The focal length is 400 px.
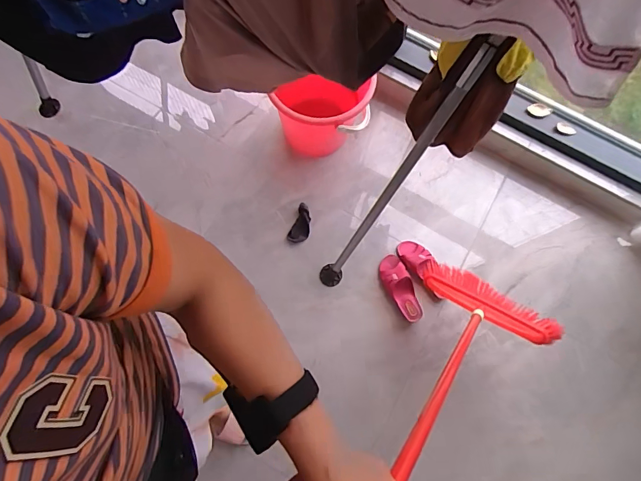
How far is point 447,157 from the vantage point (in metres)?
1.553

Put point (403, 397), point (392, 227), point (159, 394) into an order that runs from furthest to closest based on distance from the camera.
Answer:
1. point (392, 227)
2. point (403, 397)
3. point (159, 394)

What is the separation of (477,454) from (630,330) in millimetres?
675

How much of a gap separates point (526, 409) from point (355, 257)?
71.4cm

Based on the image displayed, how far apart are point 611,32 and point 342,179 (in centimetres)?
118.3

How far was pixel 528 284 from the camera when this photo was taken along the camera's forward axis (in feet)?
4.563

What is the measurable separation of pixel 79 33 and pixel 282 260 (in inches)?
33.13

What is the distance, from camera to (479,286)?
1.133 meters

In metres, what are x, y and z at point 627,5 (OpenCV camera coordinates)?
(0.239, -0.183, 0.311)

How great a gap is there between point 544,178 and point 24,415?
170.2 centimetres

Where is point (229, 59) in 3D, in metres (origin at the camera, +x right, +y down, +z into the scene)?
(-0.087, -0.175, 0.386)

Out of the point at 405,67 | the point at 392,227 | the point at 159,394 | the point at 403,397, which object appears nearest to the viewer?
the point at 159,394

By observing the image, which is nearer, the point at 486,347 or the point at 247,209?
the point at 486,347

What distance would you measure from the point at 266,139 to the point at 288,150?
0.310ft

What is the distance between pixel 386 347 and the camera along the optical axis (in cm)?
129.3

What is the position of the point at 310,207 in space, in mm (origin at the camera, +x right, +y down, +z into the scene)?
(-37, -117, 1429)

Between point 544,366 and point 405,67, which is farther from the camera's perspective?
point 405,67

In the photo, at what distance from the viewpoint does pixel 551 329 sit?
1027 millimetres

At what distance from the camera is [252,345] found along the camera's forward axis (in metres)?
0.334

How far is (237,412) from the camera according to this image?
400 millimetres

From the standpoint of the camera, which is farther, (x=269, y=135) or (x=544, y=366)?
(x=269, y=135)

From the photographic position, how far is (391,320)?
132.0 cm

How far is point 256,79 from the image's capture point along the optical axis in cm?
46.1
